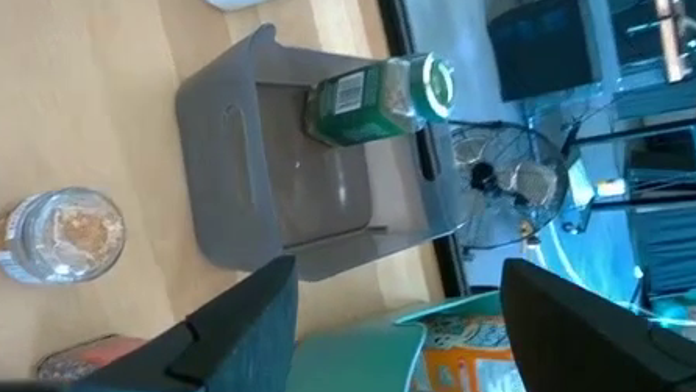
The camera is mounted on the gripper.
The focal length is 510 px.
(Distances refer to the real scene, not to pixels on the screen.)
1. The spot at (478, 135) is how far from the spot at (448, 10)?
0.85 m
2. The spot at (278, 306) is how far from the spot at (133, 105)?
0.24 m
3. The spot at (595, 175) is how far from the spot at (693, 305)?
2.49 m
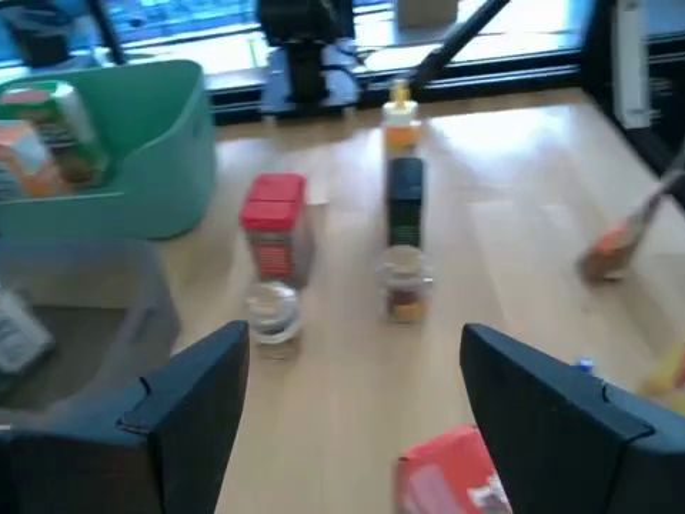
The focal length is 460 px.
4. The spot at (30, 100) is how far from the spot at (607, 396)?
0.57 m
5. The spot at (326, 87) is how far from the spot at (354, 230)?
0.25 m
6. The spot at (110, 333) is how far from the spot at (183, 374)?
0.37 m
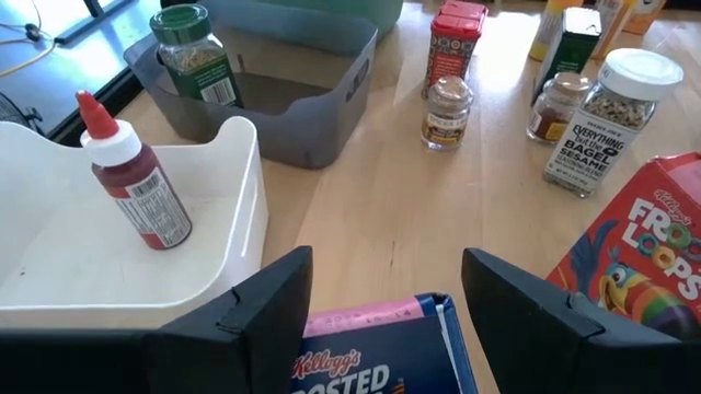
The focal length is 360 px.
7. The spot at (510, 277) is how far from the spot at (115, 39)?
2.91 m
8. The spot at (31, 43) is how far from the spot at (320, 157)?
2.99 m
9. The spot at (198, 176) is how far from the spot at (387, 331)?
0.23 m
